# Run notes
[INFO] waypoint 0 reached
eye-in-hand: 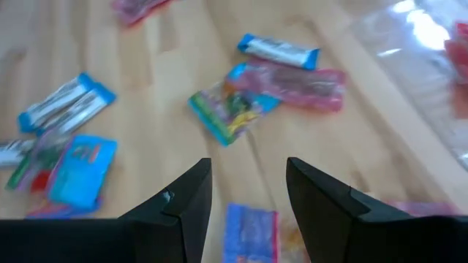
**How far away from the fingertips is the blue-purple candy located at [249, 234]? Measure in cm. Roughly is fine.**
The distance separating the blue-purple candy located at [249, 234] from the fingertips is 11cm.

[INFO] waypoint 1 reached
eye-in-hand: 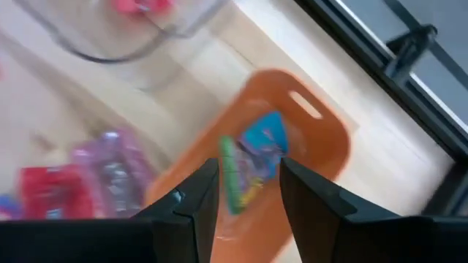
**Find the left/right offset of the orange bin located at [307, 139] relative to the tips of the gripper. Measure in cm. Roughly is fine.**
Laterally, the orange bin located at [307, 139] lies away from the gripper tips by 6cm right.

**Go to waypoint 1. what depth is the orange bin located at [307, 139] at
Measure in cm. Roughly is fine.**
The z-distance from the camera to the orange bin located at [307, 139] is 23cm.

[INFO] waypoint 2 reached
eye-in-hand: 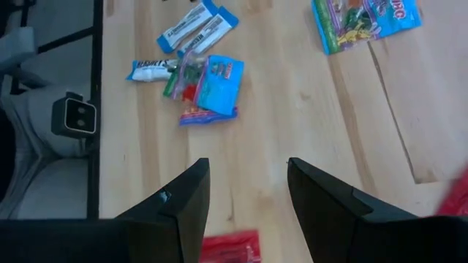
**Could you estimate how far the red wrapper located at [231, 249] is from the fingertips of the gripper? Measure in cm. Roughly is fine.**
From the fingertips, the distance to the red wrapper located at [231, 249] comes to 17cm.

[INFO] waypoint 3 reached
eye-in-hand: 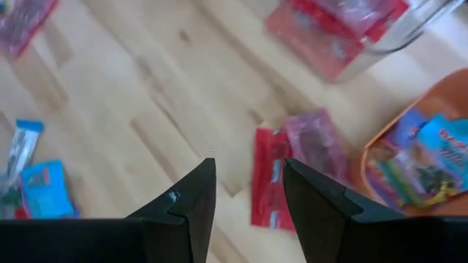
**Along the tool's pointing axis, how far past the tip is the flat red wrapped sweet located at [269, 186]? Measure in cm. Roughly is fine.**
Moving straight along its axis, the tool tip reaches the level of the flat red wrapped sweet located at [269, 186] after 13cm.

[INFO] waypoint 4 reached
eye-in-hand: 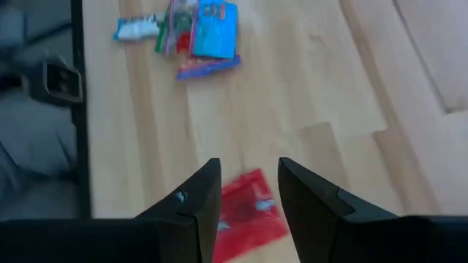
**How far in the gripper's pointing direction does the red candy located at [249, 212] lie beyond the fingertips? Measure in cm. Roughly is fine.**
The gripper's remaining advance to be level with the red candy located at [249, 212] is 8cm.

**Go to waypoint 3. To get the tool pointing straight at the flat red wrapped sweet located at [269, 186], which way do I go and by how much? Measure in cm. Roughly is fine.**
The gripper is lined up with the flat red wrapped sweet located at [269, 186] once it moves 3cm right and 10cm down.

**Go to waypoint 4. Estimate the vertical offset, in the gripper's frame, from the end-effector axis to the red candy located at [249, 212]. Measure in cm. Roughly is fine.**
To bring the jaws onto the red candy located at [249, 212] vertically in the wrist view, the gripper should travel 9cm down.

